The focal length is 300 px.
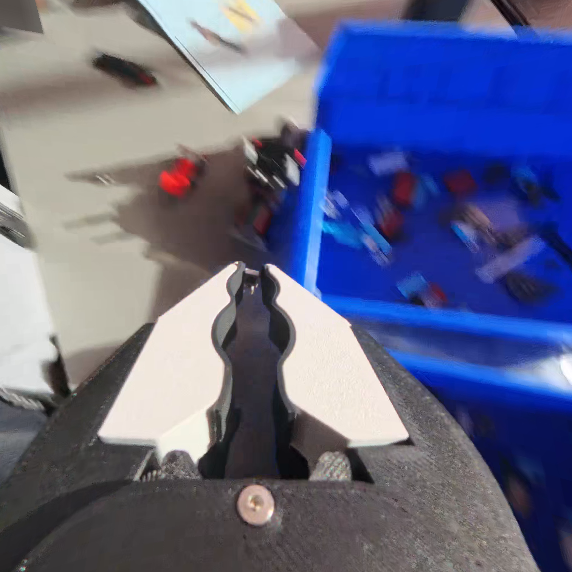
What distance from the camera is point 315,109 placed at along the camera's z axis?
286mm

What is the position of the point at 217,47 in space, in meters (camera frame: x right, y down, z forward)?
(-0.083, -0.280, 0.361)

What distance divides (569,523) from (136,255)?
433 mm

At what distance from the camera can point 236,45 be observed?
36.2cm

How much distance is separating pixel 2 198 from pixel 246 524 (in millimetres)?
402

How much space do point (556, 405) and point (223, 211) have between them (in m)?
0.316

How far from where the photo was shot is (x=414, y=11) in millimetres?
377

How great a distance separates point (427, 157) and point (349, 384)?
32.3 centimetres

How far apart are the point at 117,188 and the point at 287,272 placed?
0.678ft

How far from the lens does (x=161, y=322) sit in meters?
0.092

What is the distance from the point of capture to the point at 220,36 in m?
0.364

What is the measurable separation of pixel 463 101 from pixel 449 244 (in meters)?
0.122

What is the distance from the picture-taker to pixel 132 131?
334mm

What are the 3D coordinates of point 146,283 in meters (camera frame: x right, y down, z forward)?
(-0.142, -0.002, 0.294)

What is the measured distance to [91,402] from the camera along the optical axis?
2.58 inches

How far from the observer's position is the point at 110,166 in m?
0.323

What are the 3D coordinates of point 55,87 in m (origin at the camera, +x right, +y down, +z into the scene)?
(-0.277, -0.238, 0.345)

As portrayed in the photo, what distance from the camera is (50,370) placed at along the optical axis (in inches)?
10.43
